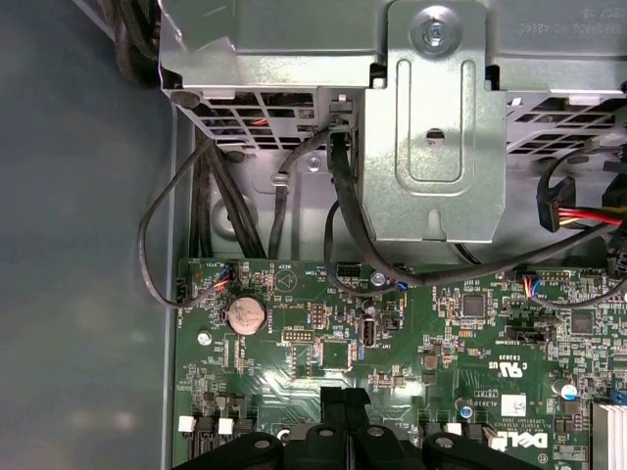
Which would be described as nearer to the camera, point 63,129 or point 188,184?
point 63,129

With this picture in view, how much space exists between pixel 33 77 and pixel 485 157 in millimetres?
144

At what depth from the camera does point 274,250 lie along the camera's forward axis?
8.93 inches

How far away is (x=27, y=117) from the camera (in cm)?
11.2

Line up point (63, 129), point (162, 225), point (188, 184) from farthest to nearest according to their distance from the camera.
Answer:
1. point (188, 184)
2. point (162, 225)
3. point (63, 129)

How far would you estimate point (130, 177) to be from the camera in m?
0.168

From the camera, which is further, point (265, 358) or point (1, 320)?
point (265, 358)

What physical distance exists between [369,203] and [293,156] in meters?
0.096

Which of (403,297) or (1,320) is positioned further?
(403,297)

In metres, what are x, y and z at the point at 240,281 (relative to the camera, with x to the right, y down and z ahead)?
(-0.040, 0.023, 0.214)

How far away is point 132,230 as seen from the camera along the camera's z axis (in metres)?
0.171

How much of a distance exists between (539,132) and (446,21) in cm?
7.9

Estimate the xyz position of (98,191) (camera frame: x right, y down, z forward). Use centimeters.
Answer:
(-8.2, -1.9, 14.6)

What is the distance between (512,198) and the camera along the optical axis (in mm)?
224

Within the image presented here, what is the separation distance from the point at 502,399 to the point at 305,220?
14.6 cm

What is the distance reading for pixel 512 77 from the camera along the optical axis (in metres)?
0.133

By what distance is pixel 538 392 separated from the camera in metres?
0.206

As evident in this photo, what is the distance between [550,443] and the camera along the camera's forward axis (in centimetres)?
20.5

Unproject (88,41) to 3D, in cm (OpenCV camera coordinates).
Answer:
(-8.1, -7.2, 13.8)

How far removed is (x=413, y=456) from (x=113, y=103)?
0.532 ft

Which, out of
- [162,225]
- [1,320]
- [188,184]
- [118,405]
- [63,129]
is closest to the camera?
[1,320]

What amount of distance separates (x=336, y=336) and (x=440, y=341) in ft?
0.184

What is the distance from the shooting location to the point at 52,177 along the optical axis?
123 millimetres
